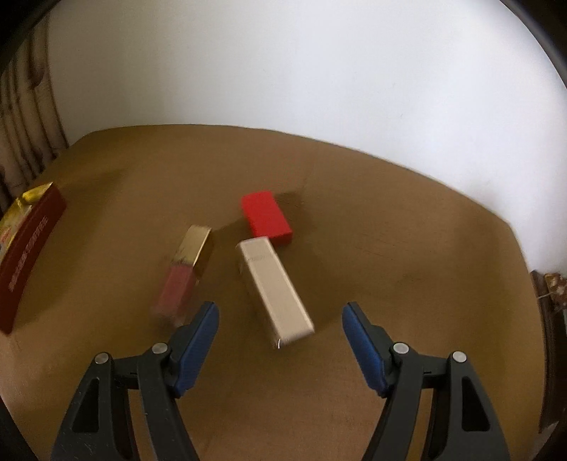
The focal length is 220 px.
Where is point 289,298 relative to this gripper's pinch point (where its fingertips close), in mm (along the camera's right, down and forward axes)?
(4, 6, 27)

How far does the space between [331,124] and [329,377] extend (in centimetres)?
35.2

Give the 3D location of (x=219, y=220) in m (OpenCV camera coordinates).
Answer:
(-0.071, -0.022, 0.236)

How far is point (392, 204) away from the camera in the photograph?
0.917ft

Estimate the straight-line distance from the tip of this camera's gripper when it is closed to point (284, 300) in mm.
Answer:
26

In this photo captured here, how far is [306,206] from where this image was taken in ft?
0.853

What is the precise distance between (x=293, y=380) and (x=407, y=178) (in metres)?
0.363

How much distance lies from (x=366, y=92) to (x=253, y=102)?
7.60 inches

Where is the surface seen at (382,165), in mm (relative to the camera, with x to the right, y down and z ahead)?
(184, -136, 346)

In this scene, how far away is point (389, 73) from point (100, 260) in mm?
465

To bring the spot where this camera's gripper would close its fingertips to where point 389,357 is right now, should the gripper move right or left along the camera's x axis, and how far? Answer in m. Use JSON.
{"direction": "right", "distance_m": 0.041}

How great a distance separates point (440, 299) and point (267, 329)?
0.191m

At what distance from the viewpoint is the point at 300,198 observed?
269mm

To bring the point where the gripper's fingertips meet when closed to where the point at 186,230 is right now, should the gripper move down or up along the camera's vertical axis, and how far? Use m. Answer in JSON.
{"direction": "up", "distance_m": 0.047}

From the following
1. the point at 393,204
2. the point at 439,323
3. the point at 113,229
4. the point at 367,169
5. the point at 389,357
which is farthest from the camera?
the point at 367,169

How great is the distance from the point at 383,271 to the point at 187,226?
21.9cm

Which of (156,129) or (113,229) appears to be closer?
(113,229)

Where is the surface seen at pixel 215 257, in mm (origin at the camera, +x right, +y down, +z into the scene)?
(-64, 17, 204)

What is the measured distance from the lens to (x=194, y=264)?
0.172 meters

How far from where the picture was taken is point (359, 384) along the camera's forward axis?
0.448ft

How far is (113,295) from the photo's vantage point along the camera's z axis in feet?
0.535

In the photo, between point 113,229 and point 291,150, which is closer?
point 113,229

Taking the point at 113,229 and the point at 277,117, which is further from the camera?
the point at 277,117

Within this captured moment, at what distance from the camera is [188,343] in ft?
0.247

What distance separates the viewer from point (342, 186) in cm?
29.2

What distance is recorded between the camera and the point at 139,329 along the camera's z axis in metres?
0.149

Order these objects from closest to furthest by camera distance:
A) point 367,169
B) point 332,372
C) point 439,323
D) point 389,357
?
point 389,357, point 332,372, point 439,323, point 367,169
